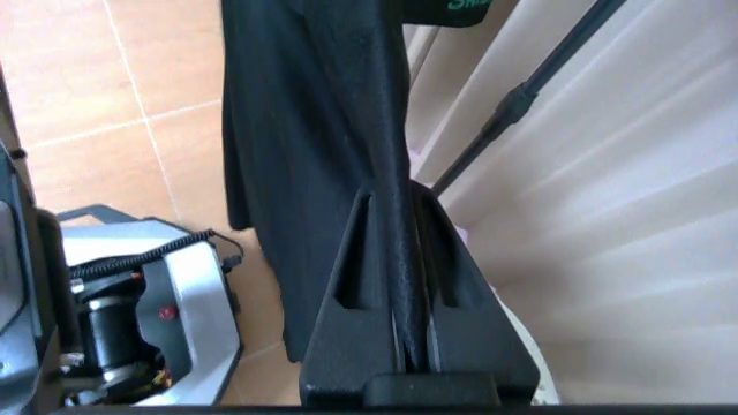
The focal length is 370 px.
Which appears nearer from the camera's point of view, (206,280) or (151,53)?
(206,280)

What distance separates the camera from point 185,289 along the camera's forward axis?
2.655 feet

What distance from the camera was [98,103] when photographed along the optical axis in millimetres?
1146

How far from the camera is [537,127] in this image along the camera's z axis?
0.839 meters

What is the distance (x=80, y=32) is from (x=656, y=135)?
5.320 ft

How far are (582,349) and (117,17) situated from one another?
178.0cm

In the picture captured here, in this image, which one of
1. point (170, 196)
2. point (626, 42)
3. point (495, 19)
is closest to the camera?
point (626, 42)

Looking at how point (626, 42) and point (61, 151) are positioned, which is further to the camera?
point (61, 151)

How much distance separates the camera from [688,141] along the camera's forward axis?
55.2 cm

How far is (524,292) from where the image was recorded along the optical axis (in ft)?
3.491

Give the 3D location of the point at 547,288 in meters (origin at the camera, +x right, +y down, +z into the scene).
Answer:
(0.478, 0.210, 0.977)

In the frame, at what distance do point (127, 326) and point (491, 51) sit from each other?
99.8 centimetres

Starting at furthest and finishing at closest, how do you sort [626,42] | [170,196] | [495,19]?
[170,196], [495,19], [626,42]

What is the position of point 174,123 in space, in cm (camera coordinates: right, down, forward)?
(-62.0, -27.7, 118.6)

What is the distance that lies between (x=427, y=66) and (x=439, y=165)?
1.062 feet

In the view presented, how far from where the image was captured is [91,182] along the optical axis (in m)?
1.065

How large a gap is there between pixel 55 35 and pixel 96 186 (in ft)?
1.842

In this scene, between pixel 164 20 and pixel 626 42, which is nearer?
pixel 626 42

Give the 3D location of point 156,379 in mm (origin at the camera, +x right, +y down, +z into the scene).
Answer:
(-457, 369, 795)

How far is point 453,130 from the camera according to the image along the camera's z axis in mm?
1112

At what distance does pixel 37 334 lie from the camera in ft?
0.990

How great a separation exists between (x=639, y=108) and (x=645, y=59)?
0.080 meters

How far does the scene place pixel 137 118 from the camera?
1.163 m
